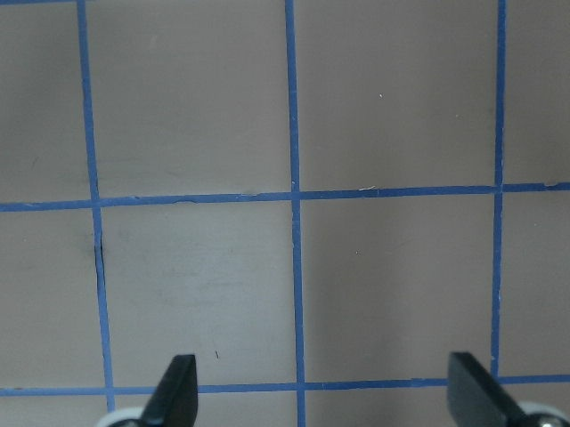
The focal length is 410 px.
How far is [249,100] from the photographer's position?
481mm

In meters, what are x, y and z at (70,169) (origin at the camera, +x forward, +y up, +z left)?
(0.490, 0.052, 0.260)

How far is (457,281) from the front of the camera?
0.498 meters

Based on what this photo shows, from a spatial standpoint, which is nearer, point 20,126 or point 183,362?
point 183,362

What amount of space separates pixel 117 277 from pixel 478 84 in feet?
1.595

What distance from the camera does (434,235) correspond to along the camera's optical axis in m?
0.493

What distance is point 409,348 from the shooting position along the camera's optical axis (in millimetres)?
506

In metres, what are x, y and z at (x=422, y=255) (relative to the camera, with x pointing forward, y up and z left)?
(0.495, -0.052, -0.161)

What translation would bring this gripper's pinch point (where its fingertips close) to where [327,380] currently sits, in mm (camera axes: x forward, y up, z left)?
(351, -150, -36)

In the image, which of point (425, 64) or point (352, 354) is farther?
point (352, 354)

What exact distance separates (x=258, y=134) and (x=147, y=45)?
0.164 m

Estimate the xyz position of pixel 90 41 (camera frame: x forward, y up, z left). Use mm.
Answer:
(476, 199, 230)

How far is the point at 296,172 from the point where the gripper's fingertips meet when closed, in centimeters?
34.5

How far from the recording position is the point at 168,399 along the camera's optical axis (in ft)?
0.379

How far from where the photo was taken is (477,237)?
0.493m

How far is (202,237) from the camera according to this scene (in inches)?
19.55

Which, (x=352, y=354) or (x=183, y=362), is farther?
(x=352, y=354)

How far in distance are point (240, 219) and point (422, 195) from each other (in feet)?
0.719

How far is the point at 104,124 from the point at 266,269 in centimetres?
25.8

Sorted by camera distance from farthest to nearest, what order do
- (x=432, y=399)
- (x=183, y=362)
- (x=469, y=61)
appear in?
(x=432, y=399)
(x=469, y=61)
(x=183, y=362)

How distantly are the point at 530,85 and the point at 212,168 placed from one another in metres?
0.383

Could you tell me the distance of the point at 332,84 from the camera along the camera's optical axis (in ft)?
1.568

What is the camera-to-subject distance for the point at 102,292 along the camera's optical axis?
50.4 centimetres

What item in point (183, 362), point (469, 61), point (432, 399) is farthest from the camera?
point (432, 399)

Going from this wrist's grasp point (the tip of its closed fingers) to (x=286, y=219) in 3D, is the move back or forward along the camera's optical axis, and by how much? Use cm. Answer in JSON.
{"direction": "forward", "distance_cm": 33.3}

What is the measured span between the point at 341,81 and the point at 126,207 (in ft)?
0.967

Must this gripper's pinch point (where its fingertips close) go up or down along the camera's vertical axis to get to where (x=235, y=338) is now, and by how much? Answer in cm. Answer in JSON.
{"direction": "down", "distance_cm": 9.7}
